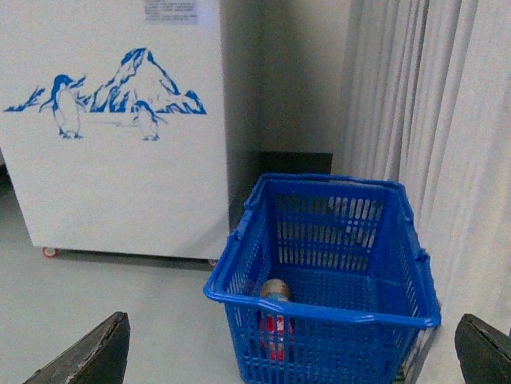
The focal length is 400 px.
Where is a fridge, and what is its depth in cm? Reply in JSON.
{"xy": [119, 95], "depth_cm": 76.1}
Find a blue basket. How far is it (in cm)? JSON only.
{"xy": [333, 236], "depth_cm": 92.5}
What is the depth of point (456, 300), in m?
0.517
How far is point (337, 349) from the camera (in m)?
0.629
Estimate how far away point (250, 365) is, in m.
0.687
